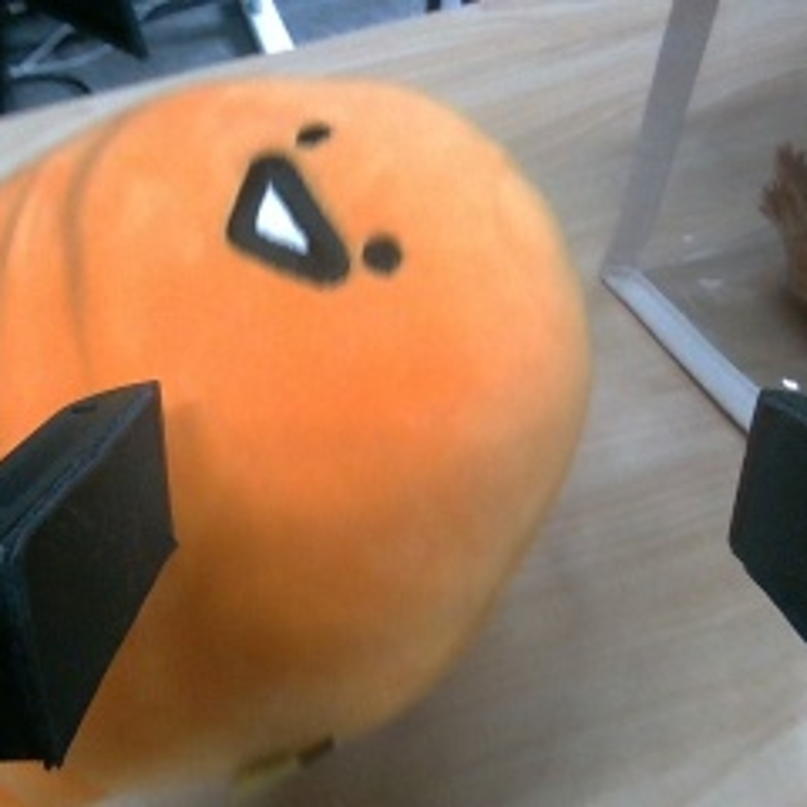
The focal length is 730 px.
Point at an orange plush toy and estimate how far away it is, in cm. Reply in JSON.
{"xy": [280, 247], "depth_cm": 11.1}
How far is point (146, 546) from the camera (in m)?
0.084
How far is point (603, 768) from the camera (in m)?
0.159
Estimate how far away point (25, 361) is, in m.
0.109
